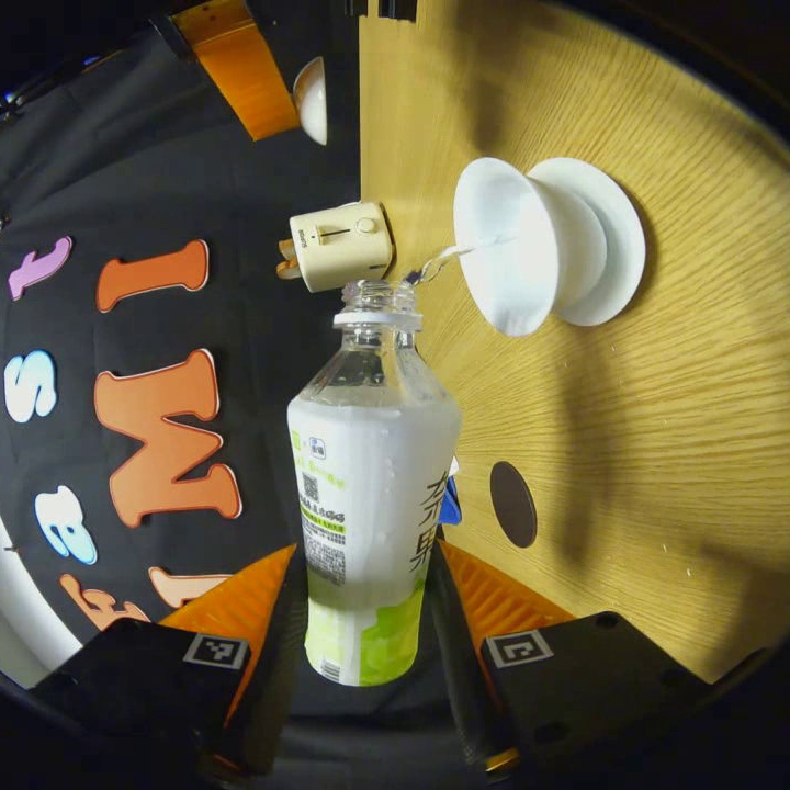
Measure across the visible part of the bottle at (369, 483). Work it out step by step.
Physical span ~ 4.6 cm
Endpoints: (297, 489), (449, 477)
Span in pixels = sqrt((449 - 297)**2 + (489 - 477)**2) = 152 px
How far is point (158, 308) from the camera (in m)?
0.62
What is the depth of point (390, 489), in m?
0.09
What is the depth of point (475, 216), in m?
0.13
